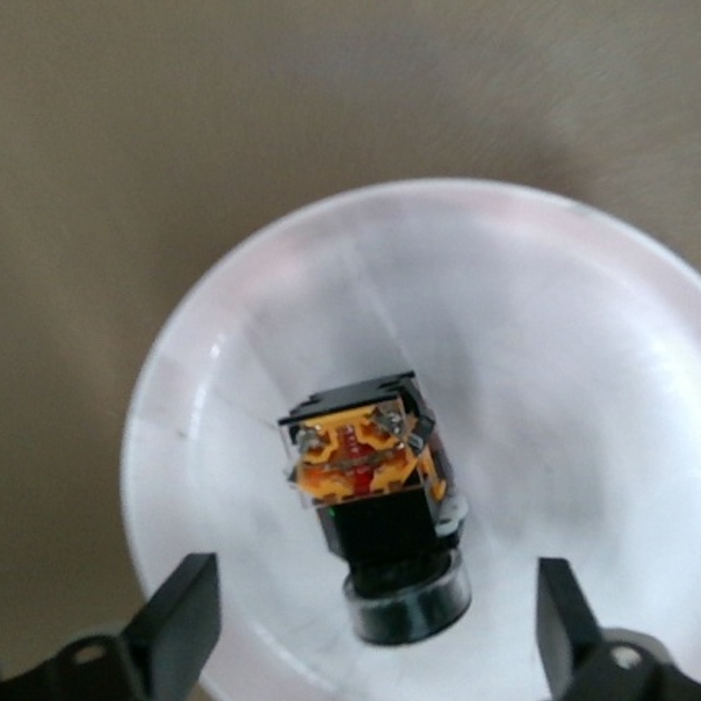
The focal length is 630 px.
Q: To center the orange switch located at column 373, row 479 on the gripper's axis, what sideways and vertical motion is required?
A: 2 millimetres left; 30 millimetres up
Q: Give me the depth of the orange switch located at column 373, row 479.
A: Approx. 153 millimetres
